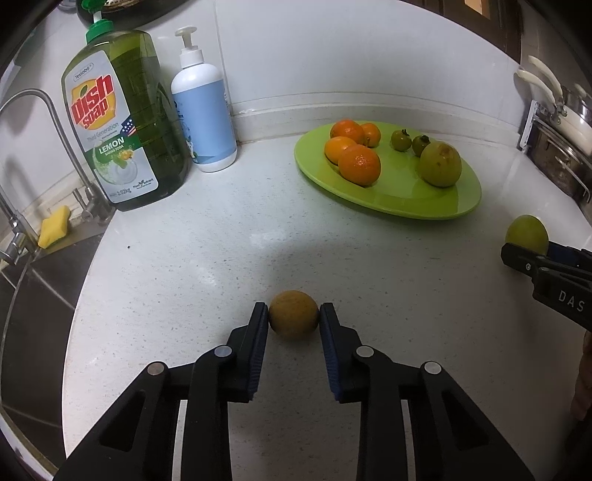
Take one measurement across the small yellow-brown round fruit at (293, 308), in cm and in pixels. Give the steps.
Physical size ≈ 2.7 cm
Endpoints: (293, 290), (293, 340)
Size in the image = 340 − 290 = 50 px
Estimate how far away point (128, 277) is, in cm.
16.2
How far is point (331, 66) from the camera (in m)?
0.244
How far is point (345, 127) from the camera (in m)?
0.226
